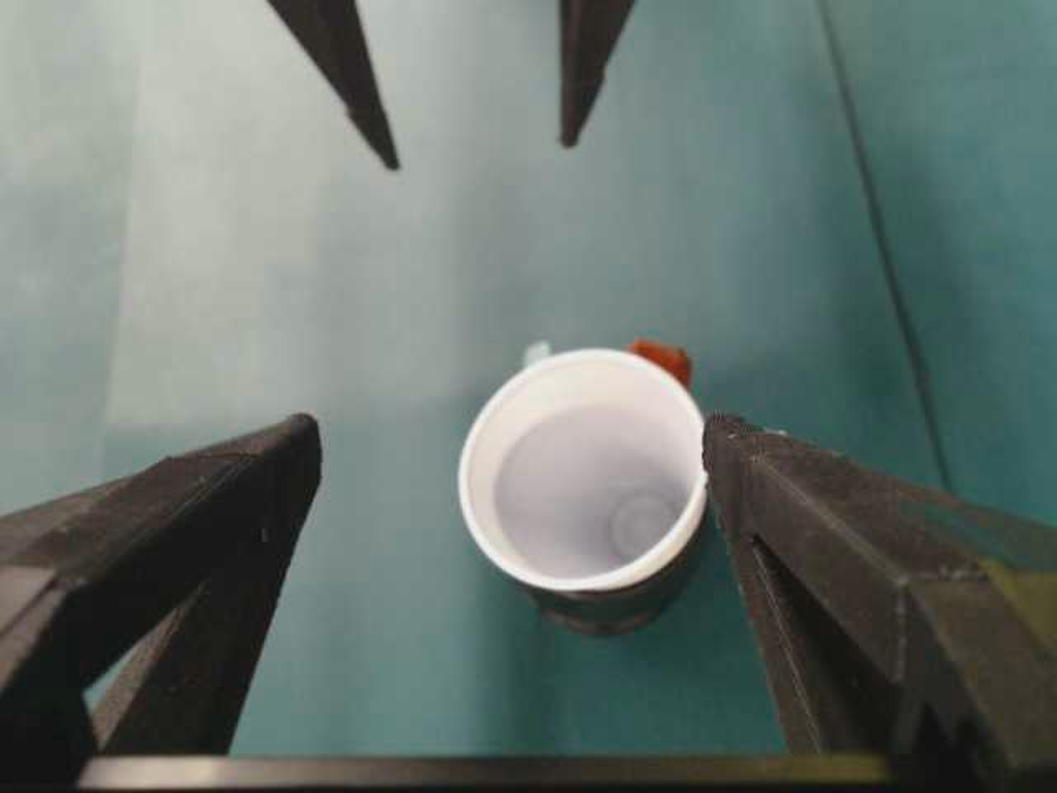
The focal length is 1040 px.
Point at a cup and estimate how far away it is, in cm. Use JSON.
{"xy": [582, 471], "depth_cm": 38.0}
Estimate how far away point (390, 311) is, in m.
0.45
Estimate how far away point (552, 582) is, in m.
0.31
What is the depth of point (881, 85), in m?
0.48
